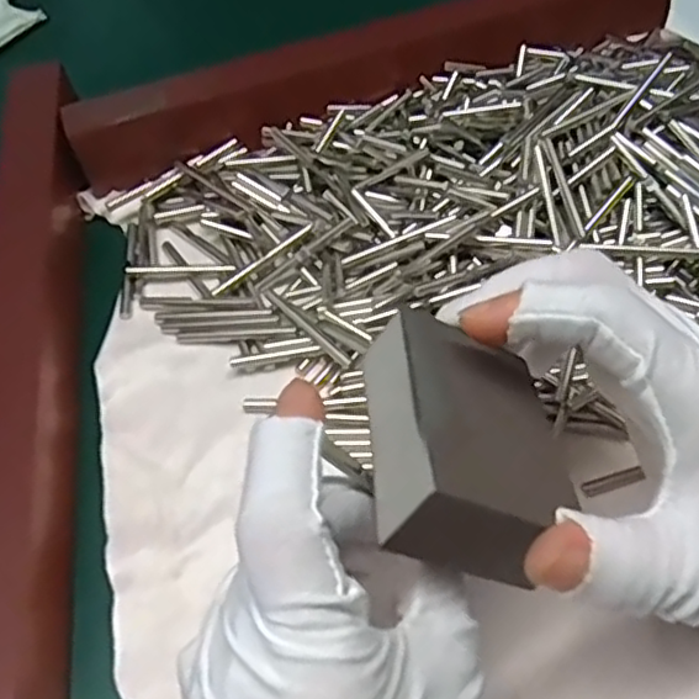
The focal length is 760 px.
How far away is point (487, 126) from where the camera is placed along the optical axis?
351 millimetres

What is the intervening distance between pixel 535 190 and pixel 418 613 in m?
0.19

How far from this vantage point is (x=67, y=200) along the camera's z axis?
1.235ft

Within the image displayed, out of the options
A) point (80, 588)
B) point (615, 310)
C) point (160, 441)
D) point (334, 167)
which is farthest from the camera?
point (334, 167)

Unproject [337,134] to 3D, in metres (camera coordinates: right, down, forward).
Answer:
(-0.006, -0.105, 0.370)

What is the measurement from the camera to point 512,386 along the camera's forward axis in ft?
0.73

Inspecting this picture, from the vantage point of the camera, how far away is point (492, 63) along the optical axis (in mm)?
393

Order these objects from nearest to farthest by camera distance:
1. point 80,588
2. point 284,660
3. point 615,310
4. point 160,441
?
point 284,660, point 615,310, point 80,588, point 160,441

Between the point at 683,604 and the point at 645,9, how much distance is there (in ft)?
1.12

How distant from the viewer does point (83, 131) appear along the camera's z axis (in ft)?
1.17

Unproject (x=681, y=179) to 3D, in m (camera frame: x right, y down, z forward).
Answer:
(0.144, -0.074, 0.322)

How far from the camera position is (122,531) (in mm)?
288

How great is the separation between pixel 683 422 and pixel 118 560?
0.20 metres

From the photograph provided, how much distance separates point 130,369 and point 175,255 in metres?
0.06

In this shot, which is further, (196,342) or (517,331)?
(196,342)

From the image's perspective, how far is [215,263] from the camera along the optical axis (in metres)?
0.36

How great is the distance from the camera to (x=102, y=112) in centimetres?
36.1

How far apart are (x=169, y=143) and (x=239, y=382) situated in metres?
0.13

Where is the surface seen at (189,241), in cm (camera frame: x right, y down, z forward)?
(-7.6, -5.2, 36.5)

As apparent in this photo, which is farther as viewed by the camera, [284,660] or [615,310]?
[615,310]

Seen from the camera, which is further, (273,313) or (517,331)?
(273,313)

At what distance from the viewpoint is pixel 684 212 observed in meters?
0.32

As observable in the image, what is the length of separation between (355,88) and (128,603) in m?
0.26
